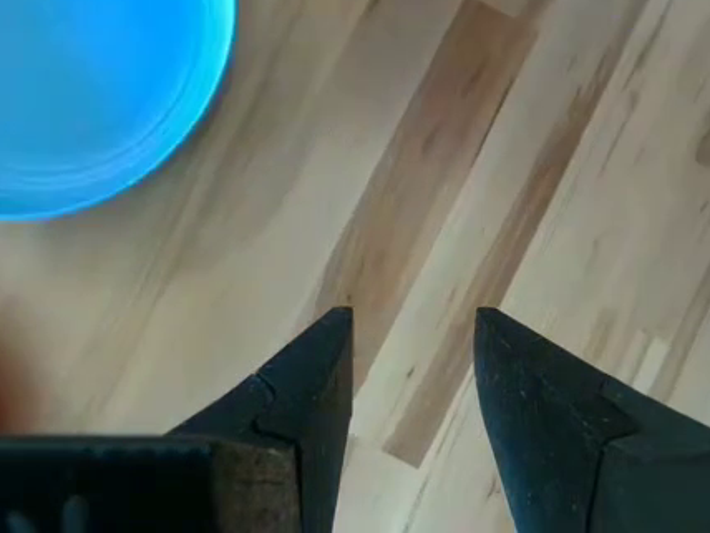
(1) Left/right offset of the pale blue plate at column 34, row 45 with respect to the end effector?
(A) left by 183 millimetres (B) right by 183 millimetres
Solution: (A) left by 183 millimetres
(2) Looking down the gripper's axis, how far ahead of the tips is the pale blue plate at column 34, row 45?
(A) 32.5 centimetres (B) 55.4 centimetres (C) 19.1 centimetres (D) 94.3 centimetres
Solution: (C) 19.1 centimetres
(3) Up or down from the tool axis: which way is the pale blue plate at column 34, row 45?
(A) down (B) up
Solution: (B) up
